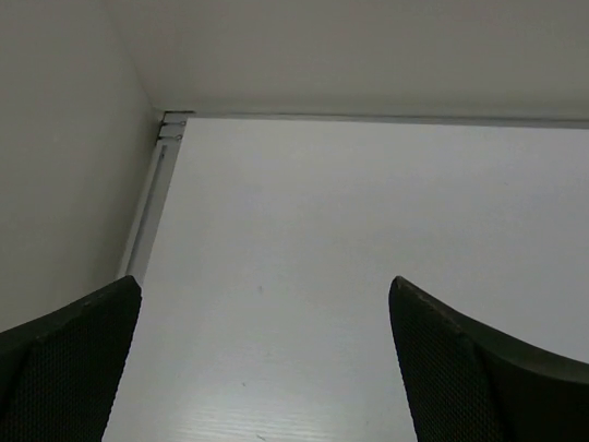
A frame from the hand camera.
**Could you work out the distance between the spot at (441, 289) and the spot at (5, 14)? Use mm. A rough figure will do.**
529mm

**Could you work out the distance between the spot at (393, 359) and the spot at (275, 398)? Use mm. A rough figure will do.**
138mm

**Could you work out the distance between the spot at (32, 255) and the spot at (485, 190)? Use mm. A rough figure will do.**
550mm

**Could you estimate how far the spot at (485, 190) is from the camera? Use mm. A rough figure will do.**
576mm

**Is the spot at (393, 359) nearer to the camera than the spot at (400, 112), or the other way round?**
The spot at (393, 359)

